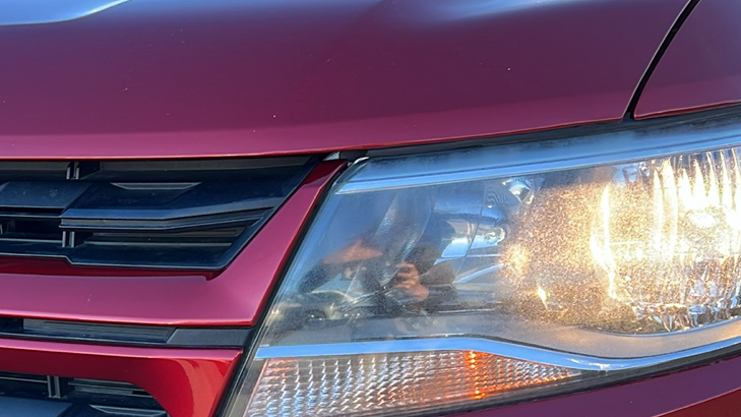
Q: Would the amber turn signal lens near (385, 384) be more than 350 centimeters from the camera in this shot? Answer in JSON.
A: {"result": false}
Q: What's the depth of the clear headlight housing near (550, 267) in this frame? In centimeters, please. Answer in JSON.
A: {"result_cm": 151}
Q: Depth of the surface at (125, 164) from the viewer? In centimeters, please. Answer in JSON.
A: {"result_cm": 161}
Q: How far is the surface at (322, 284) from me, looking through this camera? In centimeters, please. Answer in JSON.
A: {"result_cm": 154}
Q: What is the depth value of the surface at (428, 402)? In centimeters, please. Answer in JSON.
A: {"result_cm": 151}
Q: Is the surface at (160, 162) more distant from the camera than 300 centimeters? Answer in JSON.
A: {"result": false}
